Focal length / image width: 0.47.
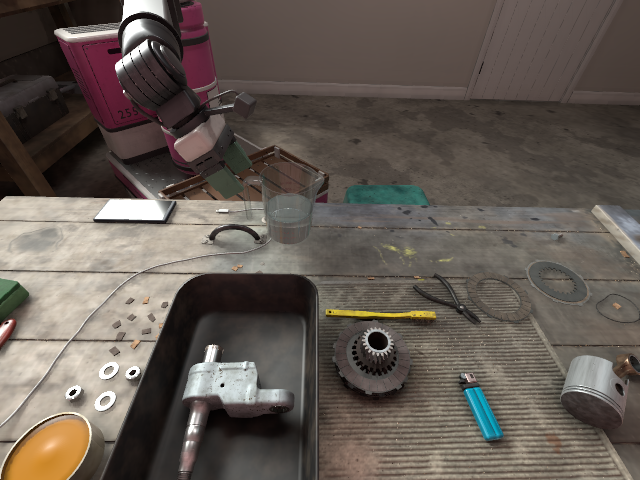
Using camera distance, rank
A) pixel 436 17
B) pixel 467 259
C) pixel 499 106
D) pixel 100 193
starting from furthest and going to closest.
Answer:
pixel 499 106 > pixel 436 17 > pixel 100 193 > pixel 467 259

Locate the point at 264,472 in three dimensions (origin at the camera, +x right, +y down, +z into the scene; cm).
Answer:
(-6.1, 25.6, 34.5)

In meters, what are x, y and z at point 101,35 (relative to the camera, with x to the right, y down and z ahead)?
(-0.712, -0.666, 1.020)

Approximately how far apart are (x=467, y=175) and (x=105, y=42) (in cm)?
174.8

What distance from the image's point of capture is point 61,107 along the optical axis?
159.6 cm

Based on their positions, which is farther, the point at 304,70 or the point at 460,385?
the point at 304,70

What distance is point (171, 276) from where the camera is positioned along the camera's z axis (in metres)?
0.552

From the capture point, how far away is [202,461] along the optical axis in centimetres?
35.0

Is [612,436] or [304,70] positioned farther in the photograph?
[304,70]

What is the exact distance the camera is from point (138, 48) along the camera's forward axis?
0.411 metres

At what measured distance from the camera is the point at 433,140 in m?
2.102

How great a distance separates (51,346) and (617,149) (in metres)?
2.981

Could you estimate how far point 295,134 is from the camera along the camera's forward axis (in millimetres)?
2103

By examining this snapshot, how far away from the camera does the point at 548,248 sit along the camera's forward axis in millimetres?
634

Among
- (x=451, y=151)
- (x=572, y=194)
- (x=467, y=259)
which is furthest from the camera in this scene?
(x=451, y=151)

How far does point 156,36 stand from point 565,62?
3222 mm

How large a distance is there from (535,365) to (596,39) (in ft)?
10.337

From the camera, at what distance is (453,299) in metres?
0.524

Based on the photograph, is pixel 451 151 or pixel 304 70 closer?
pixel 451 151

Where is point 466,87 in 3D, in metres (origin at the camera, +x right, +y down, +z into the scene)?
(1.228, -1.279, 2.625)

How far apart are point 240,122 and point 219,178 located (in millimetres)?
1908

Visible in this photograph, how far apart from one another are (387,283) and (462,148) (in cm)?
181.4

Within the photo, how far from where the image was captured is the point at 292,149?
1.949 m
